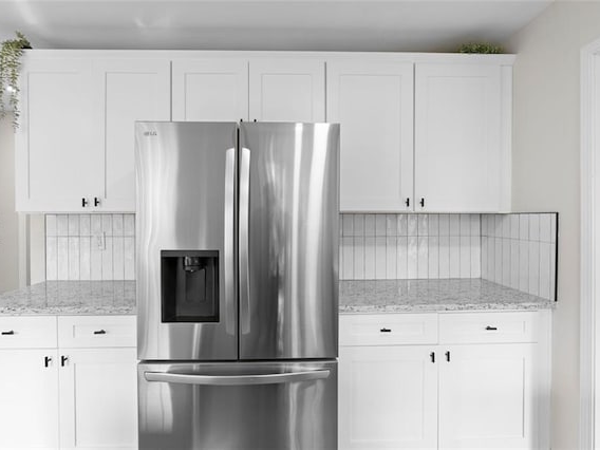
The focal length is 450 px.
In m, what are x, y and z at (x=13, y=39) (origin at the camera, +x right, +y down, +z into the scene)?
(-1.63, -1.05, 2.53)

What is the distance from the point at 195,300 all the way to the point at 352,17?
5.32ft

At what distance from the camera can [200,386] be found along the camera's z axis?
1.92 meters

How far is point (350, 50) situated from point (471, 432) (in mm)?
2225

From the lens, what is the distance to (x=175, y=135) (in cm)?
187

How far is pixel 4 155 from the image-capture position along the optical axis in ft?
15.8

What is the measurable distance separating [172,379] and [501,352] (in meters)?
1.56

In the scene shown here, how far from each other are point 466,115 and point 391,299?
3.67ft

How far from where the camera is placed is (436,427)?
7.20ft

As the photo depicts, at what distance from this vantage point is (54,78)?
2402mm

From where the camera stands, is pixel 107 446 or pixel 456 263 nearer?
pixel 107 446

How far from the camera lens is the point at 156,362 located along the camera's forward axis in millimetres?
1941

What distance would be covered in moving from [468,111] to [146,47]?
1913mm

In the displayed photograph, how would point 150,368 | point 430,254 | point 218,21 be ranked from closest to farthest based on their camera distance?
point 150,368 → point 218,21 → point 430,254

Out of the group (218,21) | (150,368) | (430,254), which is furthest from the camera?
(430,254)

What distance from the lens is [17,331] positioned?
82.0 inches

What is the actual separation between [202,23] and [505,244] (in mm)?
2087

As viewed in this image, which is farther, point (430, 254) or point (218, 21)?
point (430, 254)

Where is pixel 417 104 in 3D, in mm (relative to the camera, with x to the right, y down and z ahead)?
(654, -672, 2507)

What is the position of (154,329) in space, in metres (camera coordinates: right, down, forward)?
(-0.62, 0.45, 1.91)

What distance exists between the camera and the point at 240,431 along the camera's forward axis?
6.30 ft

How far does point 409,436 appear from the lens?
7.17 feet
